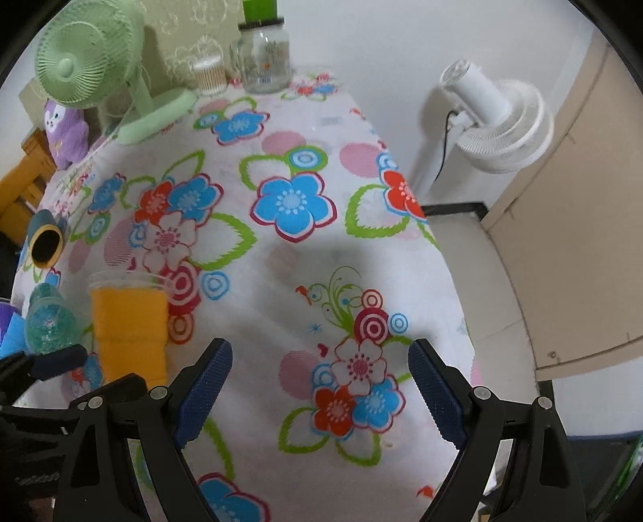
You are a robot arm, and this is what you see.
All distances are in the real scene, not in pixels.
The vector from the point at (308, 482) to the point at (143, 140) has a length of 50.3 centimetres.
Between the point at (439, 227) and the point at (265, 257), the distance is 111.1 centimetres.
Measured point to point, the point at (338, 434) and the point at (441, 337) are 11.0 centimetres apart.
